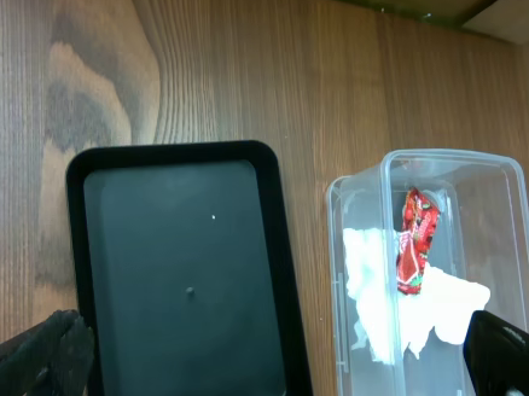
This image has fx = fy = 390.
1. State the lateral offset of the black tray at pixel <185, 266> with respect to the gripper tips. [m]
Left by 0.088 m.
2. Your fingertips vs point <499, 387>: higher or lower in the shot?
Higher.
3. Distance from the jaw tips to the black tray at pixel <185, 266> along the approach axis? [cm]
23.4 cm.
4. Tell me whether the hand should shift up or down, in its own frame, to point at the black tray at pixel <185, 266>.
Down.
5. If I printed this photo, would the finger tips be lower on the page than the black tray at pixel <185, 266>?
Yes.
